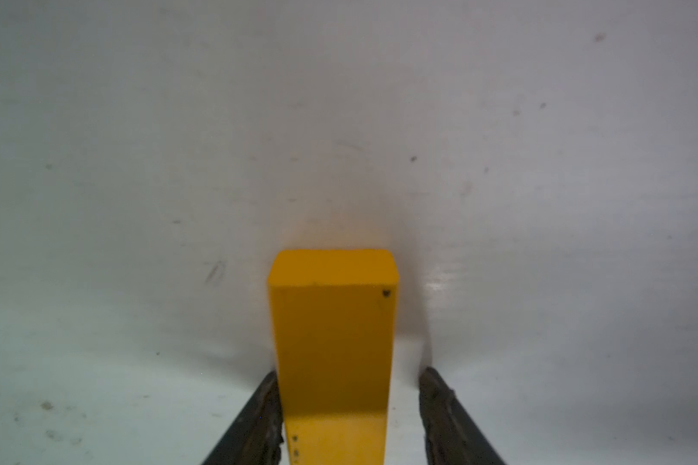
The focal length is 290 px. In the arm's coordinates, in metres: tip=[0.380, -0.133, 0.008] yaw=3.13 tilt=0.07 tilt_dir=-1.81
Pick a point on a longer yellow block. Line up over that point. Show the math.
Longer yellow block: pixel (331, 289)
Going straight down, the gripper lands at: (354, 383)
Gap right in the picture ≈ -0.005 m
Gap up in the picture ≈ 0.045 m
Picture right, in the arm's axes = (cos(yaw), sin(yaw)) = (cos(3.13), sin(3.13)) = (-1.000, 0.012)
Picture up, in the arm's axes = (-sin(yaw), cos(yaw)) = (-0.012, -1.000)
Move = gap right * picture right + gap up * picture up = -0.005 * (-1.000, 0.012) + 0.045 * (-0.012, -1.000) = (0.004, -0.045) m
Target = tip + move = (0.380, -0.133) + (0.004, -0.045) = (0.384, -0.178) m
Distance to move = sqrt(0.004^2 + (-0.045)^2) = 0.045 m
Lined up already (within 0.02 m)? 0.045 >= 0.02, so no
